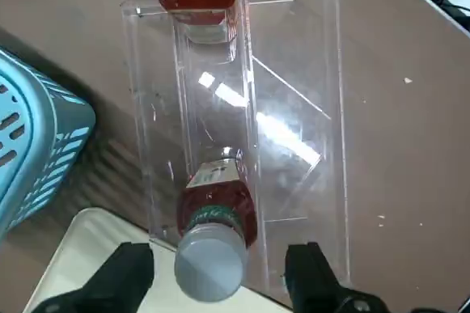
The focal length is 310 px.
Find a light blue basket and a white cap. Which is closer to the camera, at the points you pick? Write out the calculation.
Light blue basket: pixel (35, 124), depth ≈ 25.4 cm
White cap: pixel (211, 251), depth ≈ 16.7 cm
Compare the depths: 16.7 < 25.4
Answer: white cap
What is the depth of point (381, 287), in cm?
46.9
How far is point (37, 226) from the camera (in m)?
0.45
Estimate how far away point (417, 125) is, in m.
0.44
